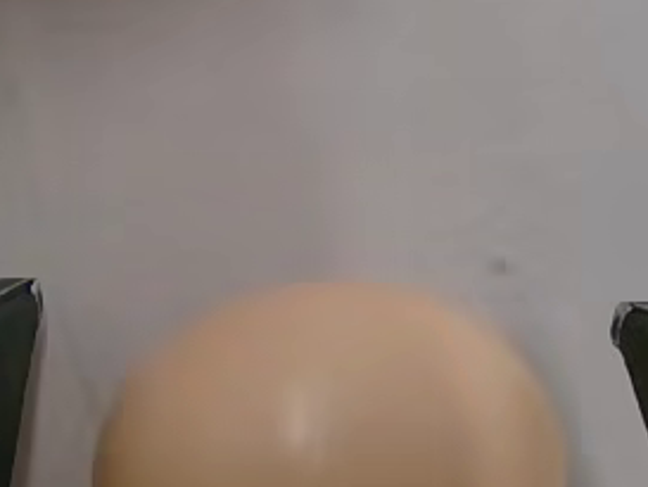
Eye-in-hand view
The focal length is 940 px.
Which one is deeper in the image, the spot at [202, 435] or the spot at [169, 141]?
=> the spot at [169, 141]
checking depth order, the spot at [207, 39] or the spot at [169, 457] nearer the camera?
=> the spot at [169, 457]
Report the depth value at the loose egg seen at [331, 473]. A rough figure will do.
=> 8 cm
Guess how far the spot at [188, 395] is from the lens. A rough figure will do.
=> 9 cm
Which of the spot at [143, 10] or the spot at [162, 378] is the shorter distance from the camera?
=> the spot at [162, 378]
